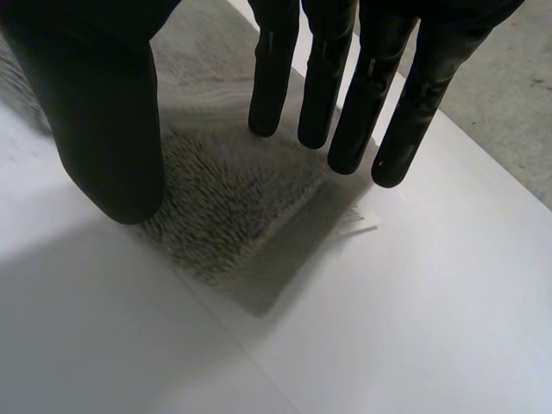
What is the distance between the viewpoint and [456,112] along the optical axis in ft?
1.74

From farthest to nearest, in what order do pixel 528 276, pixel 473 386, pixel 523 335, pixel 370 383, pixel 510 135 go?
pixel 510 135 > pixel 528 276 > pixel 523 335 > pixel 473 386 > pixel 370 383

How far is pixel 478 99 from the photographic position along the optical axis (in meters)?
0.51

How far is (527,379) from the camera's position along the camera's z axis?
19.4 centimetres

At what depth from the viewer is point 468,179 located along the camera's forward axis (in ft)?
1.23

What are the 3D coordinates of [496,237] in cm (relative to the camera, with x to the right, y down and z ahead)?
(20.5, 3.1, 30.9)

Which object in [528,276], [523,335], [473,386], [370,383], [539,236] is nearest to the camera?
[370,383]

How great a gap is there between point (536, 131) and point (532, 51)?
110 millimetres

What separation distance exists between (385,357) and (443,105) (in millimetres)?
502

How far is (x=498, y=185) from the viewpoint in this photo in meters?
0.44

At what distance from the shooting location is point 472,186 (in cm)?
36.5

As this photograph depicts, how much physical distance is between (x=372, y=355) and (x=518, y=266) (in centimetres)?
23.2

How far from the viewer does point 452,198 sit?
0.31 metres

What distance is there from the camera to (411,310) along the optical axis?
17.5 centimetres

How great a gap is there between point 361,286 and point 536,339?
16.0cm

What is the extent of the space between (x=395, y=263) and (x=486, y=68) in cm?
44.9

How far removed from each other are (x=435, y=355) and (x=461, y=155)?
33.5 cm

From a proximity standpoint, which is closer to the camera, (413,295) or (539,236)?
(413,295)

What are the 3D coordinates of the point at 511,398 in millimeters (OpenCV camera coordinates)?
(123, 101, 174)

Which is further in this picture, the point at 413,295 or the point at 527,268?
the point at 527,268

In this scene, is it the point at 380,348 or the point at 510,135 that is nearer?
the point at 380,348

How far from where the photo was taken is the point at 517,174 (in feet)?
1.70

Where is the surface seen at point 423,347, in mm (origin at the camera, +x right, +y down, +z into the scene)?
(72, 69, 162)
